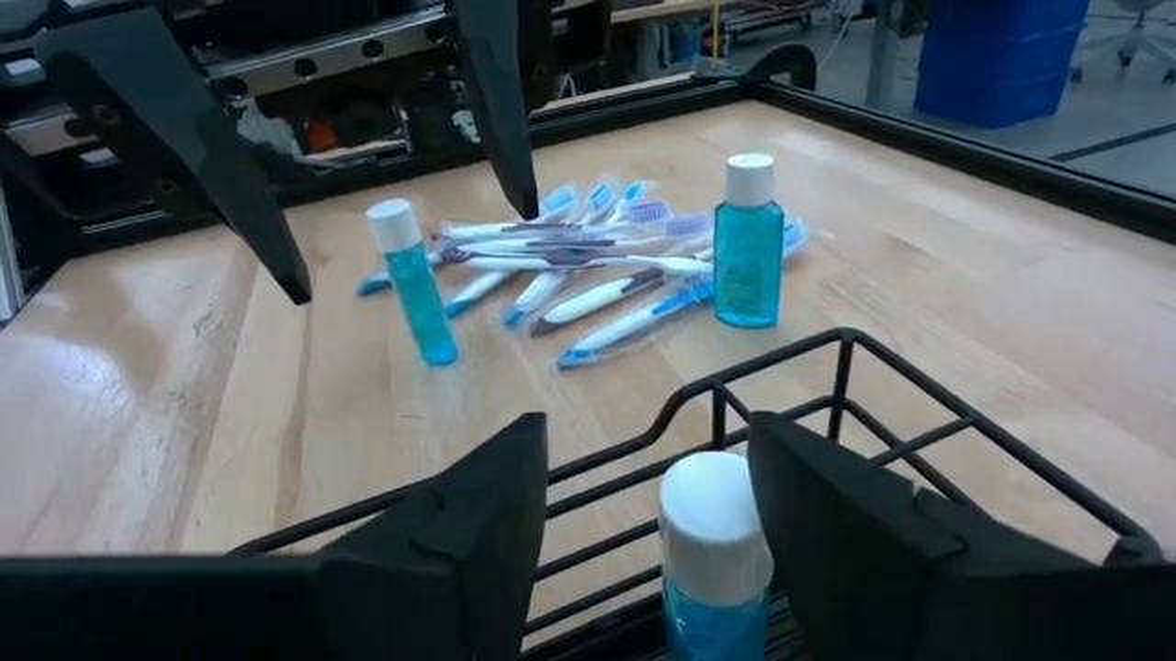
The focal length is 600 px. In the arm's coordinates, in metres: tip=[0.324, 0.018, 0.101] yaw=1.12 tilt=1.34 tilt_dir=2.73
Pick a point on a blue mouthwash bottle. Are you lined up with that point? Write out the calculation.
Blue mouthwash bottle: pixel (701, 489)
Going straight down, the gripper lands at: (660, 504)
Offset right in the picture ≈ 0.009 m
Offset up in the picture ≈ 0.003 m
Picture right, in the arm's axes = (cos(yaw), sin(yaw)) = (cos(1.12), sin(1.12)) = (0.436, 0.900)
Picture up, in the arm's axes = (-sin(yaw), cos(yaw)) = (-0.900, 0.436)
Move = offset right × picture right + offset up × picture up = 0.009 × (0.436, 0.900) + 0.003 × (-0.900, 0.436) = (0.001, 0.009) m
Target = tip + move = (0.324, 0.018) + (0.001, 0.009) = (0.325, 0.027) m
Length of the move = √(0.001² + 0.009²) = 0.009 m
Lined up (within 0.02 m)? 0.009 < 0.02, so yes
